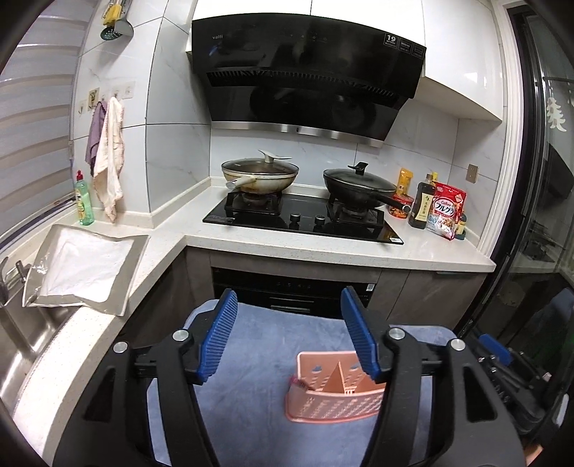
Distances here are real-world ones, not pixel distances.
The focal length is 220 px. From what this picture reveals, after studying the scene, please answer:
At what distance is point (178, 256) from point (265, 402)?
0.527m

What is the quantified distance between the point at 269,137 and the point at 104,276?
0.978m

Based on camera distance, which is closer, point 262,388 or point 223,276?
point 262,388

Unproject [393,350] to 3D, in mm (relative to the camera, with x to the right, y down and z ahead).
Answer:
(39, 43, 66)

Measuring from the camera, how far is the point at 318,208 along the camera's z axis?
3.276 ft

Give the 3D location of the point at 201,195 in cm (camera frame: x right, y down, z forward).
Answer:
(-42.9, -18.9, 103.3)

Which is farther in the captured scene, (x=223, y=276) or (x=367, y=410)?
(x=223, y=276)

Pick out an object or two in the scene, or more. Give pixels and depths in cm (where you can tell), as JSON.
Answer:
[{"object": "black hob", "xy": [305, 219], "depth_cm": 86.6}, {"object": "cereal bag", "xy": [447, 212], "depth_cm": 87.1}, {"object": "plastic bag", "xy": [83, 269]}, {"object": "basket", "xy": [334, 399], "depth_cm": 20.6}, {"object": "sink", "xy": [22, 323]}, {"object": "black pan", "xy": [359, 181], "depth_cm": 79.1}]

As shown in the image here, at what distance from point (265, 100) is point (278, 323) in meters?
0.909

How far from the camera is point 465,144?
0.903 metres

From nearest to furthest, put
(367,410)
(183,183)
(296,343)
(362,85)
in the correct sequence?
(367,410)
(296,343)
(362,85)
(183,183)

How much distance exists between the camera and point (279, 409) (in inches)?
11.19

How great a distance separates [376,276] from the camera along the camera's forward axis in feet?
2.370

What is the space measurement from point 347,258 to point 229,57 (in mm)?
851

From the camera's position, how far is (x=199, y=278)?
2.490ft

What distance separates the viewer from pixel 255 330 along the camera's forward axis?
0.443m

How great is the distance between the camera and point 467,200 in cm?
91.7

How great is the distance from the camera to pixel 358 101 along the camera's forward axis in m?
0.830
